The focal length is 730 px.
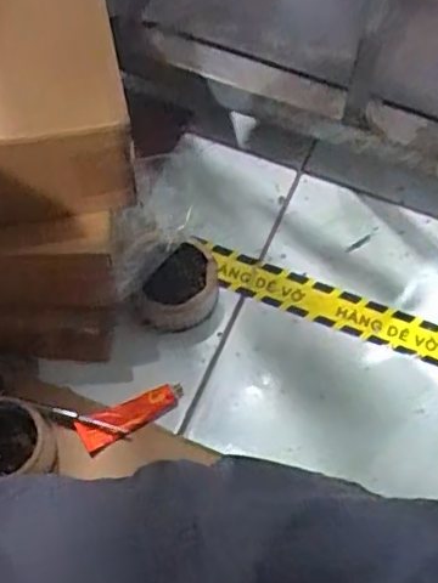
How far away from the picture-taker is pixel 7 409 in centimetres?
69.3

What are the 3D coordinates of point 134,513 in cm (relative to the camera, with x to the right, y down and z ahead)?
(-4.2, 11.0, 35.0)

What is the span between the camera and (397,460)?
69.8 centimetres

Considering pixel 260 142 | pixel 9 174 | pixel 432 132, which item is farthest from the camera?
pixel 260 142

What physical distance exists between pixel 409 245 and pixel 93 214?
373mm

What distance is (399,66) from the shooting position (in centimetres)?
80.2

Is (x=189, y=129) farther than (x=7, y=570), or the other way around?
(x=189, y=129)

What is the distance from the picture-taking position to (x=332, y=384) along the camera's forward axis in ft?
2.419

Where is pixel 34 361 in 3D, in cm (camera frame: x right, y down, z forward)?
(-18.9, 7.2, 73.8)

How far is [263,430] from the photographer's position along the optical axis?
2.349 ft

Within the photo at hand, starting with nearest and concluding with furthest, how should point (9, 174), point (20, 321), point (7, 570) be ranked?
point (7, 570), point (9, 174), point (20, 321)

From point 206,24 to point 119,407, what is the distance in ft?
1.446

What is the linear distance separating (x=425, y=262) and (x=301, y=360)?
179 millimetres

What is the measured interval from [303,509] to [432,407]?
0.330m

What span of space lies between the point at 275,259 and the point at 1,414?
0.330 meters

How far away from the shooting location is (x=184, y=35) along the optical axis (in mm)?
848

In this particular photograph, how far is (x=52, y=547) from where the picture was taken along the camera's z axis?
32.8 cm

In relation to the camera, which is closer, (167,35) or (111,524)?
(111,524)

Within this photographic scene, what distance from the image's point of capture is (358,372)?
74.1 centimetres

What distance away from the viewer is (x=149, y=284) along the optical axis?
2.345 feet

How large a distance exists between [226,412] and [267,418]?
4.1 centimetres

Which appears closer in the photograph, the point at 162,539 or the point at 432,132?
the point at 162,539

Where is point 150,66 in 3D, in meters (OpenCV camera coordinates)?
(-0.075, -0.243, 0.820)
